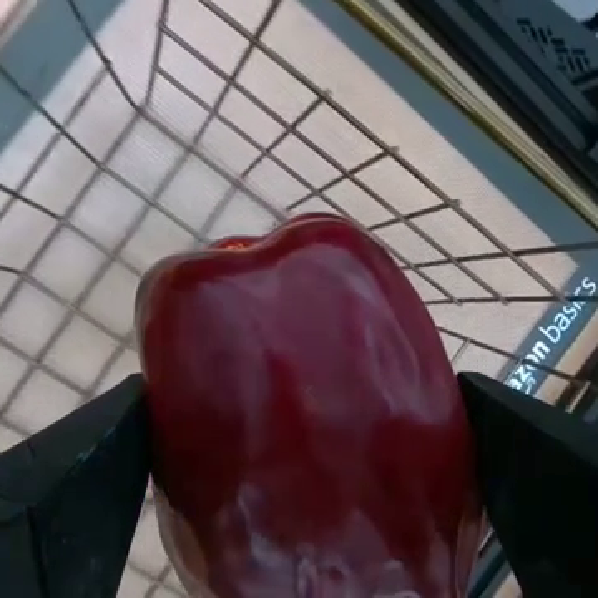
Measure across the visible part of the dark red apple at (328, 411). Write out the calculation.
True span: about 5.3 cm
Edges: (151, 431), (460, 397)
Span in the image = sqrt((460 - 151)^2 + (431 - 397)^2) = 311 px
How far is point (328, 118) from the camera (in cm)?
24.1
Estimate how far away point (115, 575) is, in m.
0.084
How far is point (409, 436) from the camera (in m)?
0.084
